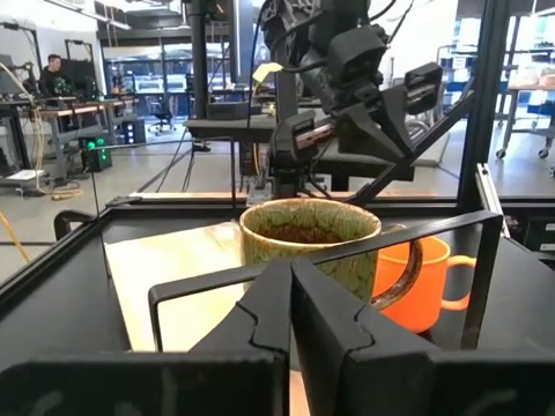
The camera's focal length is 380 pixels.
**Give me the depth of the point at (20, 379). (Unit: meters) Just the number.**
0.034

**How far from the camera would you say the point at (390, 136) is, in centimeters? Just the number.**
40.1

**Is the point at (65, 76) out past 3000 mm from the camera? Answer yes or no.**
yes

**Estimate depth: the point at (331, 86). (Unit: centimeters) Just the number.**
42.1

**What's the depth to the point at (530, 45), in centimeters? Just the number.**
441.0

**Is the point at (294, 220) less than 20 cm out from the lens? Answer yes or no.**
no

